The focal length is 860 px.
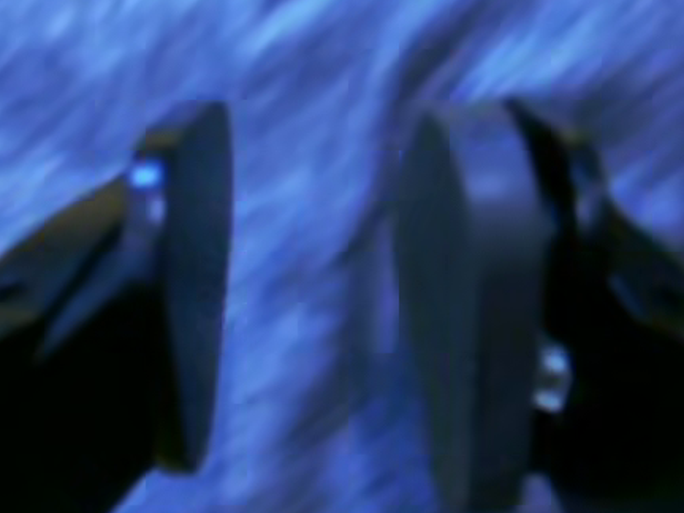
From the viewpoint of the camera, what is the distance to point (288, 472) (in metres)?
0.179

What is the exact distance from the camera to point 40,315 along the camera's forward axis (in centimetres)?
8.2

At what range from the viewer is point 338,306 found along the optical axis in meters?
0.183

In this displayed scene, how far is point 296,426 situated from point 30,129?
0.293 feet

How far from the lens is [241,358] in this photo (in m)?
0.182

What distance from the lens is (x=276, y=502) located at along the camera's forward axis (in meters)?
0.178

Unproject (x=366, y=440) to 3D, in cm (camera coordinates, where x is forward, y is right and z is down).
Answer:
(18.1, 0.5, 3.8)

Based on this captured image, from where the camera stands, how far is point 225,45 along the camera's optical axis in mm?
196

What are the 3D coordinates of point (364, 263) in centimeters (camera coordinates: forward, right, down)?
(18.3, 0.5, 0.1)

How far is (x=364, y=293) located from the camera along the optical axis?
0.600 ft

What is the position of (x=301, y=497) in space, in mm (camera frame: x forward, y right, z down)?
(179, -8, 49)

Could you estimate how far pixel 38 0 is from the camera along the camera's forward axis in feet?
0.658

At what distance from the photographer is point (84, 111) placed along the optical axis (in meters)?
0.197
